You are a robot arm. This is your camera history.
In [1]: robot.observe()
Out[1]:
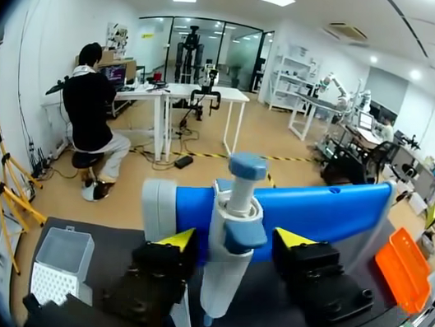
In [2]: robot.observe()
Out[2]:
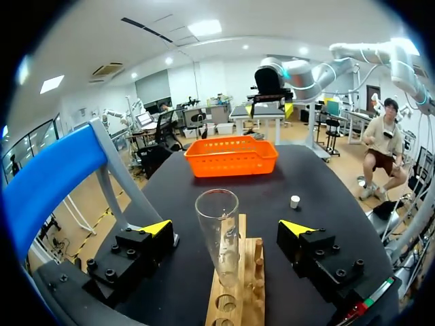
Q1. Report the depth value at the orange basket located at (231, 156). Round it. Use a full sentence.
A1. The range from the camera to the orange basket located at (231, 156) is 0.4m.

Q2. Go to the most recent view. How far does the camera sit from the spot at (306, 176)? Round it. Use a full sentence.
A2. The camera sees the spot at (306, 176) at a depth of 0.4m.

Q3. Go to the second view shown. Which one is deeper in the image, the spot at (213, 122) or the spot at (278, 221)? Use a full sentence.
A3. Comparing how far the spot at (278, 221) and the spot at (213, 122) are from the camera, the farther is the spot at (213, 122).

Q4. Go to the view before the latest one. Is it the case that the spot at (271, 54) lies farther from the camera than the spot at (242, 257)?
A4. Yes

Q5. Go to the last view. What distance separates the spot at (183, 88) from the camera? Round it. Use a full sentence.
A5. In camera coordinates, the spot at (183, 88) has a depth of 4.6m.

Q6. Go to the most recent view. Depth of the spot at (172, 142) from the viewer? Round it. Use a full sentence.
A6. The spot at (172, 142) appears at a camera distance of 1.7m.

